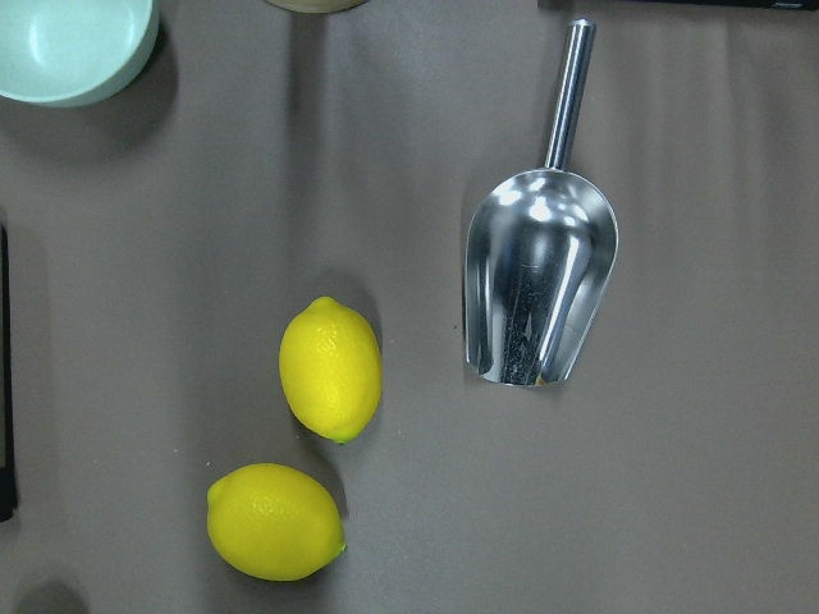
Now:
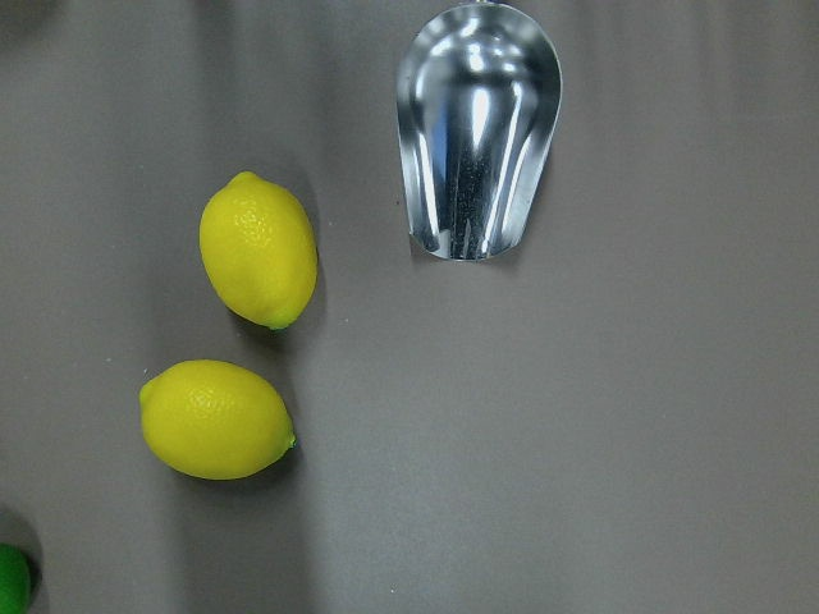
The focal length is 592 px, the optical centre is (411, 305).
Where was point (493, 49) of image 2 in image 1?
[556, 203]
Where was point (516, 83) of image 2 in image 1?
[574, 234]
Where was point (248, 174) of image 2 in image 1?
[327, 299]
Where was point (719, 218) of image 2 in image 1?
[749, 363]
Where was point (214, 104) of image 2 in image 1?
[296, 225]
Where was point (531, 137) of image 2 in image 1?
[585, 284]
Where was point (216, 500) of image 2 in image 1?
[262, 593]
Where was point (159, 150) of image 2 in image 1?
[242, 262]
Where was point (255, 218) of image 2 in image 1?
[333, 344]
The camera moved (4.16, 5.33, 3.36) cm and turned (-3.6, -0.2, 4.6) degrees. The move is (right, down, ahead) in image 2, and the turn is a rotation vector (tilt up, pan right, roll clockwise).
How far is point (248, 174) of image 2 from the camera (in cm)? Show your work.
Same point in image 1: (327, 299)
Lens distortion: small
With the camera's turn undone = (327, 299) rotated by (3.6, 0.2, -4.6) degrees = (327, 268)
Shift in y = 268 - 174 = 94 px
Pixels from centre = 268 - 305 = -37 px
Depth = (focal length * move down - pixels from centre * move ahead) / shift = (592 * 5.33 - (-37) * 3.36) / 94 = (3155.36 - (-124.32)) / 94 = 3279.68 / 94 = 34.9 cm
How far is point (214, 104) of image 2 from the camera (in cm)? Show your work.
Same point in image 1: (296, 225)
Lens distortion: small
With the camera's turn undone = (296, 225) rotated by (3.6, 0.2, -4.6) degrees = (289, 196)
Shift in y = 196 - 104 = 92 px
Pixels from centre = 196 - 305 = -109 px
Depth = (focal length * move down - pixels from centre * move ahead) / shift = (592 * 5.33 - (-109) * 3.36) / 92 = (3155.36 - (-366.24)) / 92 = 3521.6 / 92 = 38.3 cm
